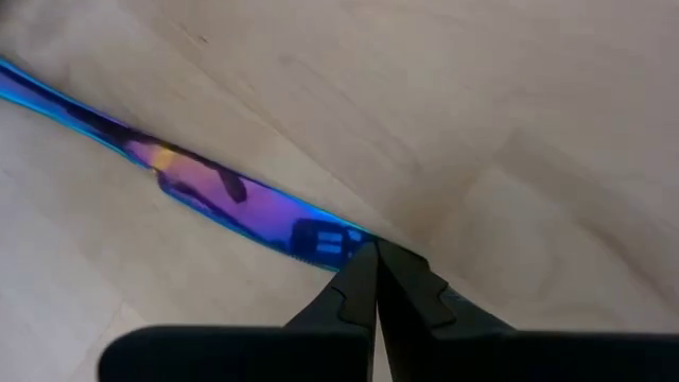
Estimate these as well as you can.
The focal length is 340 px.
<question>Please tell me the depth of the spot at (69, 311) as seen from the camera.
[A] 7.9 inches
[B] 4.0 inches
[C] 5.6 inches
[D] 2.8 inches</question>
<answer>C</answer>
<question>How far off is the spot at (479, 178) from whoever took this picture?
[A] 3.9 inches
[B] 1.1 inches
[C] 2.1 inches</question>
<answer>A</answer>
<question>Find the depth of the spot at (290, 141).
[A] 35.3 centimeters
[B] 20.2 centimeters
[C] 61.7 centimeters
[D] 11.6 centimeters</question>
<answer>D</answer>
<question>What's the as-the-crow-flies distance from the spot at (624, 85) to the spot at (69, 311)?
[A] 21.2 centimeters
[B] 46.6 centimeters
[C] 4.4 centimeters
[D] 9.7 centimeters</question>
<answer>A</answer>
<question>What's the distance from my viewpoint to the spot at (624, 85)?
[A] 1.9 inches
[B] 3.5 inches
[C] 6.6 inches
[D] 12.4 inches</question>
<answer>B</answer>
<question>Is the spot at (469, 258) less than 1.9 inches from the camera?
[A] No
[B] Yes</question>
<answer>A</answer>
